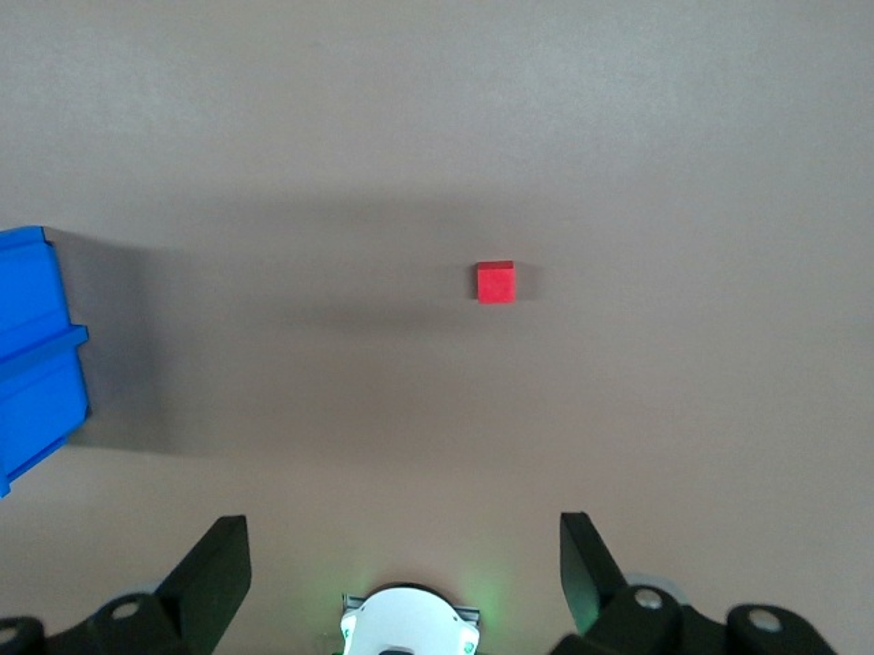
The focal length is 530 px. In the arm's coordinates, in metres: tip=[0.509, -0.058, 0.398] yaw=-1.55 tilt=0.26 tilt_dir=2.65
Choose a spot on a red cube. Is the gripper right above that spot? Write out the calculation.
Red cube: pixel (496, 276)
Going straight down, the gripper lands at: (476, 256)
Gap right in the image ≈ 0.022 m
Gap up in the image ≈ -0.011 m
Image right, in the arm's axes = (cos(yaw), sin(yaw)) = (cos(-1.55), sin(-1.55)) = (0.021, -1.000)
Image up, in the arm's axes = (-sin(yaw), cos(yaw)) = (1.000, 0.021)
Move = gap right × image right + gap up × image up = 0.022 × (0.021, -1.000) + (-0.011) × (1.000, 0.021) = (-0.011, -0.022) m
Goal = tip + move = (0.509, -0.058) + (-0.011, -0.022) = (0.498, -0.080) m
Length of the move = √((-0.011)² + (-0.022)²) = 0.025 m
Lined up (within 0.02 m)? 0.025 ≥ 0.02, so no
